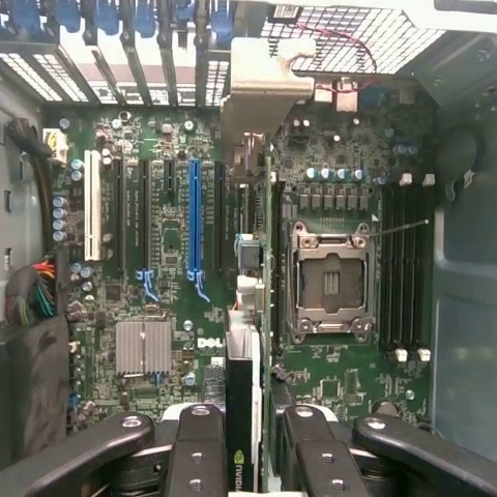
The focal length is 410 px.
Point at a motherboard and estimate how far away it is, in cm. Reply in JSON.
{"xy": [163, 233], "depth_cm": 33.5}
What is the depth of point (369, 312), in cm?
34.9
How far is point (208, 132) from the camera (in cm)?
33.6
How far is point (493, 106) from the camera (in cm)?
27.8
